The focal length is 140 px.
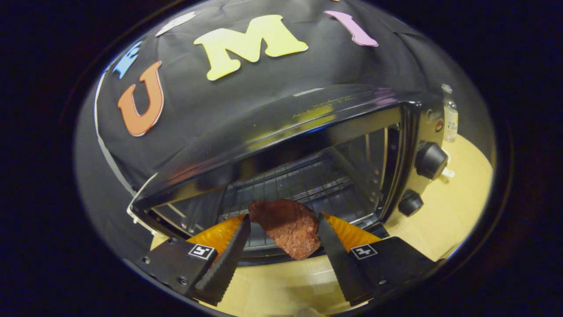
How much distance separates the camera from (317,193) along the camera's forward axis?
8.54 inches

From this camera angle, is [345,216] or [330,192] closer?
[345,216]

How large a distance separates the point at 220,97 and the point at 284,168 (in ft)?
1.117

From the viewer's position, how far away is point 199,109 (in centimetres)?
38.2

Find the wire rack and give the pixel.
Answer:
(299, 180)

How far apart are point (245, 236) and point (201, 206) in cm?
12.3

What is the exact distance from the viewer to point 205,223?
0.177 metres

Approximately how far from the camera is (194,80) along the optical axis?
32.9cm

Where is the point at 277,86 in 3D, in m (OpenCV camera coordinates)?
(-0.026, -0.272, 0.399)

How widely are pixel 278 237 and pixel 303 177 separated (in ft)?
0.478

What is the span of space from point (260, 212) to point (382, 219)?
0.162m

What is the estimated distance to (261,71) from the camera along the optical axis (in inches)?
14.52

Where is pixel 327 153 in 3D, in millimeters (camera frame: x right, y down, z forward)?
(92, -18, 300)

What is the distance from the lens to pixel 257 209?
16.5 cm

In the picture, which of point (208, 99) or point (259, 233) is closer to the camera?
point (259, 233)

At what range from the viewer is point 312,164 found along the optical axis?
0.290 meters

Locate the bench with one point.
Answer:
(444, 211)

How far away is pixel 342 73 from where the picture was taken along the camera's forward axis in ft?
1.282

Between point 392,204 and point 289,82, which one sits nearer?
point 392,204
